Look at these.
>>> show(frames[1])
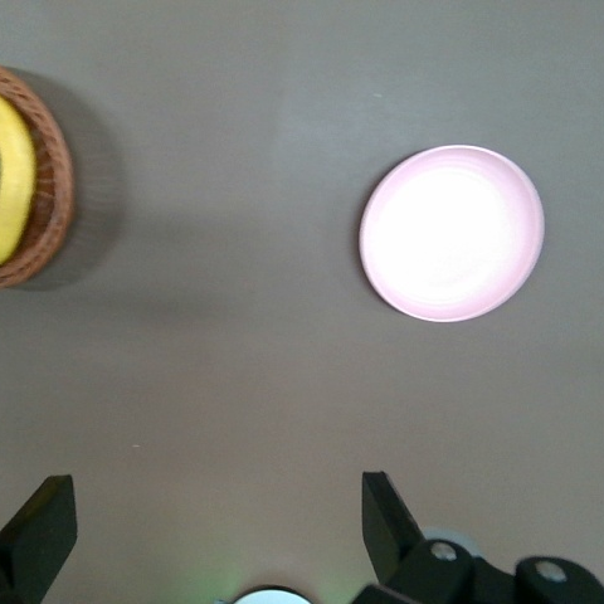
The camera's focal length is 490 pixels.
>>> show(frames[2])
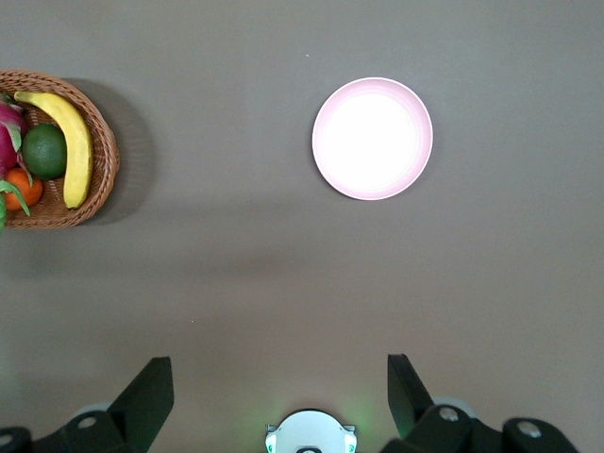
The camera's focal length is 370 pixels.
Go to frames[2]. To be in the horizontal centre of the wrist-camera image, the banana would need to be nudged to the right.
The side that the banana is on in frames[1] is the left.
